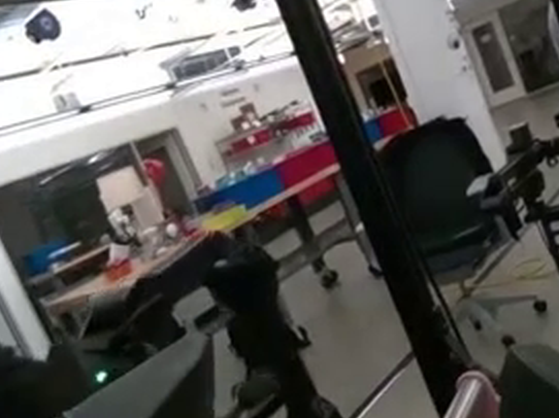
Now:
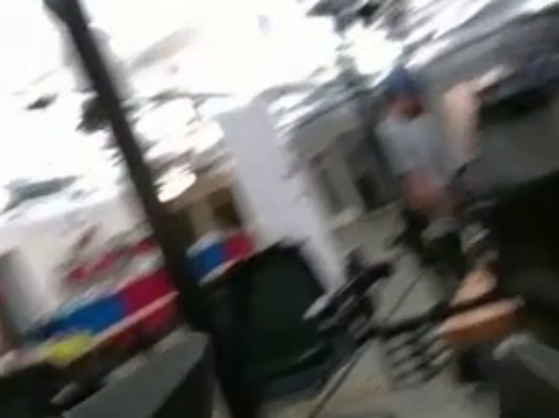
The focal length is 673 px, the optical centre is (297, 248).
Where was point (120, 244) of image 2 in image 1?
[278, 119]
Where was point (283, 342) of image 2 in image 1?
[439, 221]
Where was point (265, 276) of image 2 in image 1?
[422, 154]
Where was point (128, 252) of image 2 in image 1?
[285, 127]
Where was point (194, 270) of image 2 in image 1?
[361, 139]
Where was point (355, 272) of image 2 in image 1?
[519, 152]
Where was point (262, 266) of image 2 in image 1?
[420, 143]
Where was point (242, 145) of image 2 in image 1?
[401, 15]
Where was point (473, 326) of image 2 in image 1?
out of view
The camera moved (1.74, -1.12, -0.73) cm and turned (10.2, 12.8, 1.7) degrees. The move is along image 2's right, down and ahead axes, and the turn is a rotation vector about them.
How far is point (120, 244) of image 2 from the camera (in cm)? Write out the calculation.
Match in image 1: (278, 119)
Lens distortion: small
With the camera's turn undone = (278, 119) rotated by (-10.2, -12.8, -1.7) degrees = (123, 242)
Shift in x = 123 - 120 = 3 px, too small to triangulate
Estimated depth ≈ 503.8 cm
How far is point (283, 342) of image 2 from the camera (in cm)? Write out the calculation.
Match in image 1: (439, 221)
Lens distortion: small
With the camera's turn undone = (439, 221) rotated by (-10.2, -12.8, -1.7) degrees = (288, 339)
Shift in x = 288 - 283 = 5 px, too small to triangulate
Estimated depth ≈ 353.6 cm
